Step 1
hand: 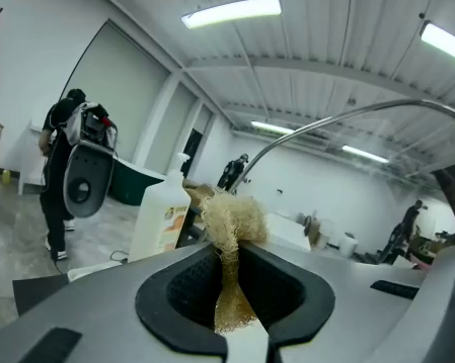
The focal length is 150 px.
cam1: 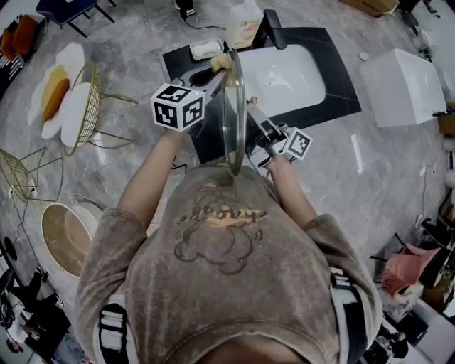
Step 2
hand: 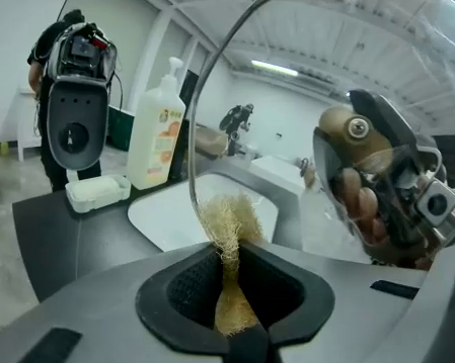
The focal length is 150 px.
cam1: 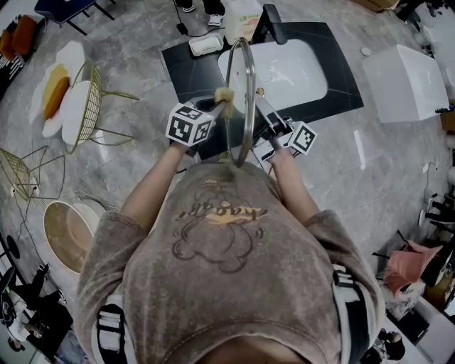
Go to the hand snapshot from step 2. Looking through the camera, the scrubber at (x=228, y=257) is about 0.09 metres away.
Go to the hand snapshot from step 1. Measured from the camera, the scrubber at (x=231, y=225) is 0.10 metres away.
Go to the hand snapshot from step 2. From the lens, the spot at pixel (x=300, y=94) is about 3.87 metres away.
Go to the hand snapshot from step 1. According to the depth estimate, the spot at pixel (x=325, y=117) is 2.93 metres from the camera.
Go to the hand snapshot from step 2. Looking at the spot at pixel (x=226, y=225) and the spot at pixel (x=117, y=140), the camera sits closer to the spot at pixel (x=226, y=225).
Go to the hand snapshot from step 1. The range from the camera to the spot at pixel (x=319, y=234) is 3.71 metres.
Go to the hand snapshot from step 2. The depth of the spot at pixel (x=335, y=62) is 2.21 metres.
